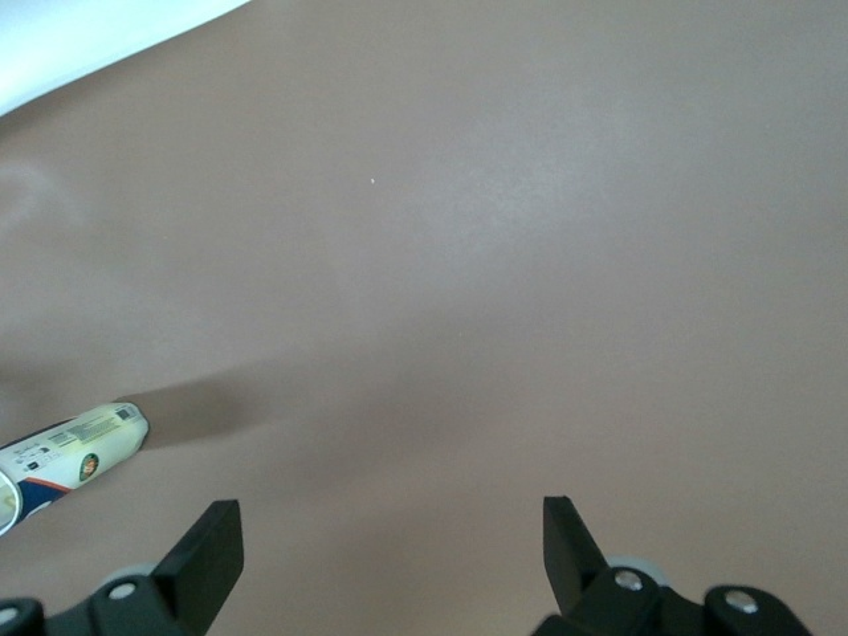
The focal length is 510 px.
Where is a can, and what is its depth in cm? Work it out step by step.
Position in the image: (65, 451)
Edges: (44, 430), (79, 486)
Size in the image = √((79 − 44)² + (486 − 430)²) = 66 px
Real size ≈ 6.8 cm
Distance from the camera = focal length × real size ÷ size in the image = 510 × 6.8 ÷ 66 = 52.5 cm
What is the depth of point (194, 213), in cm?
61.9
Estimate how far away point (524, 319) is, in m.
0.617
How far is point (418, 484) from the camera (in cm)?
64.8
